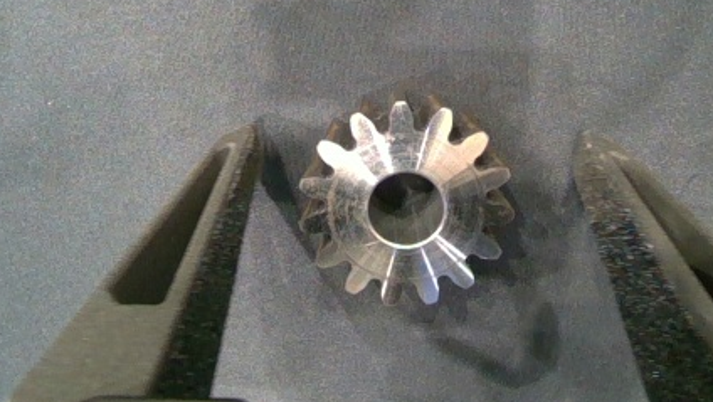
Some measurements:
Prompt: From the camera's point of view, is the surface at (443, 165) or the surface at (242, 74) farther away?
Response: the surface at (242, 74)

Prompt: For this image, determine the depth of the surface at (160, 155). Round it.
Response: 5 inches

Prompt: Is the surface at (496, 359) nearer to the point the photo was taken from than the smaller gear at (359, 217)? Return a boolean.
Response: false

